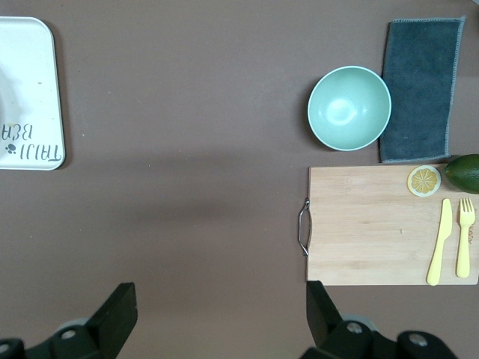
Does the lemon slice stretch wider than 5 inches?
A: No
B: Yes
Answer: A
How far from the camera would you say the lemon slice is?
A: 41 inches
B: 20 inches
Answer: B
